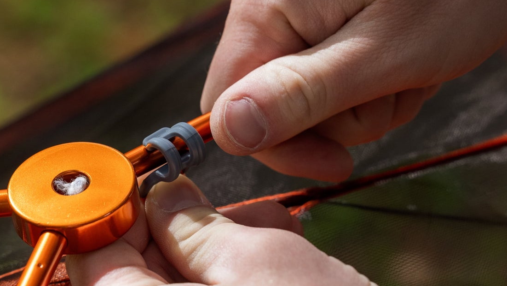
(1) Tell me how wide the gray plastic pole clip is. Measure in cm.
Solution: ~1.8 cm
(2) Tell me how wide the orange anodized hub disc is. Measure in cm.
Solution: ~4.3 cm
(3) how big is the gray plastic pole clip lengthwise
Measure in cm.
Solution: ~3.1 cm
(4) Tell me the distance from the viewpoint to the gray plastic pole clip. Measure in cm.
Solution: ~37.8 cm
